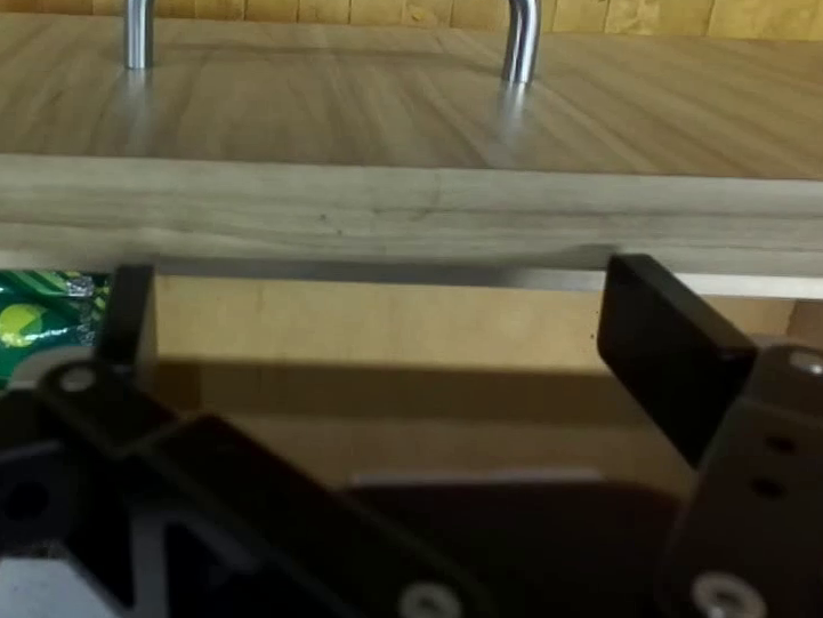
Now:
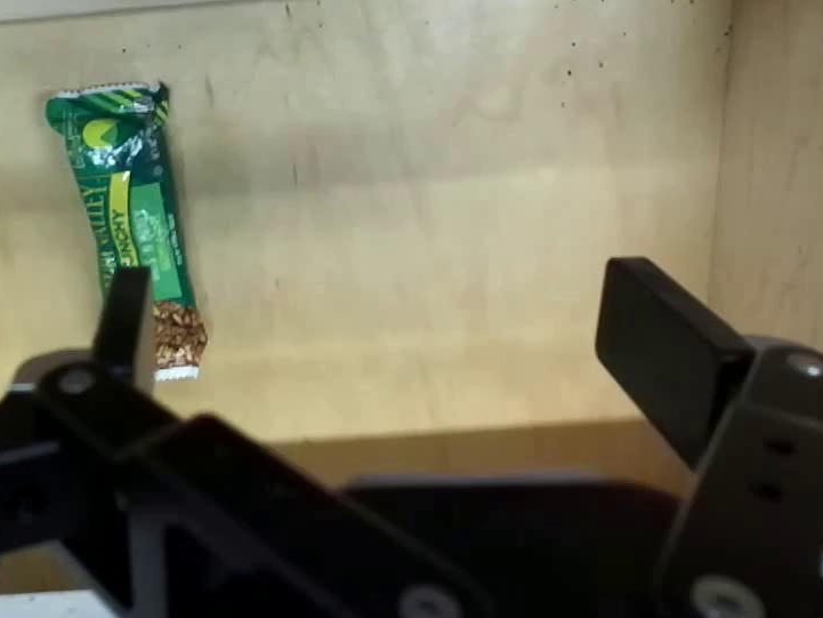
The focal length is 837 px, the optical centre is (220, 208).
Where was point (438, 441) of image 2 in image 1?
[449, 375]
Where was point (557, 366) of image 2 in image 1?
hidden
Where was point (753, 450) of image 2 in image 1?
on the gripper
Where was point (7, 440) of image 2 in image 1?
on the gripper
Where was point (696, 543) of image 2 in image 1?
on the gripper
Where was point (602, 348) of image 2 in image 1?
on the gripper
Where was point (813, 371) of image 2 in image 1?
on the gripper
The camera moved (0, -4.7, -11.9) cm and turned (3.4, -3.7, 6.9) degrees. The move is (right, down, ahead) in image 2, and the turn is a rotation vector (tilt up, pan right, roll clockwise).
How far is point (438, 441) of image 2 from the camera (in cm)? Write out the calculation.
Match in image 1: (449, 375)
Lens distortion: small
Without the rotation = (449, 375) rotated by (-3.4, 3.7, -6.9) degrees = (534, 398)
Parallax in x = 534 - 438 = 96 px
Pixels from centre = 534 - 220 = 314 px
Depth = (focal length * move right - pixels from centre * move ahead) / parallax = (837 * 0 - 314 * (-11.9)) / 96 = (0 - (-3736.6)) / 96 = 3736.6 / 96 = 38.9 cm
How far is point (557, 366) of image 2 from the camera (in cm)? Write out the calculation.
Match in image 1: hidden, so can't triangulate
Estimated depth ≈ 38.3 cm
